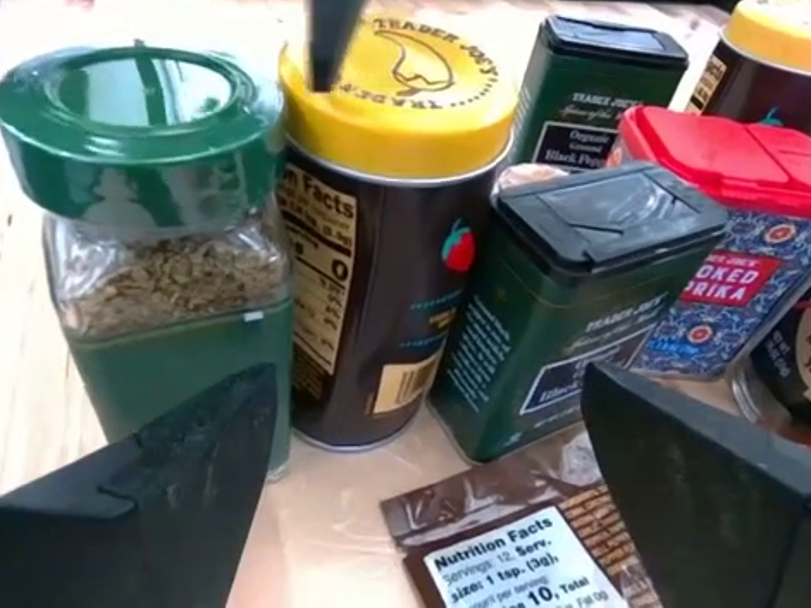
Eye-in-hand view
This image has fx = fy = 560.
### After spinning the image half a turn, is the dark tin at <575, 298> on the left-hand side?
yes

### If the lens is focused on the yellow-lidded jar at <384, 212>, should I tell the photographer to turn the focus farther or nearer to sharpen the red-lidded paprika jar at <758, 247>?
farther

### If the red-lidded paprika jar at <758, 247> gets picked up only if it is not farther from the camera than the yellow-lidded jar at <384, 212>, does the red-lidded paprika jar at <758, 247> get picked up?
no

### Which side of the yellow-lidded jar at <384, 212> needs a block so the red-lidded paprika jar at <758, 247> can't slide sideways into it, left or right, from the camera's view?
right

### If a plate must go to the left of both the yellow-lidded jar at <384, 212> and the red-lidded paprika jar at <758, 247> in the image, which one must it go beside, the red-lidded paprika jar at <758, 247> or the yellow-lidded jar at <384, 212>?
the yellow-lidded jar

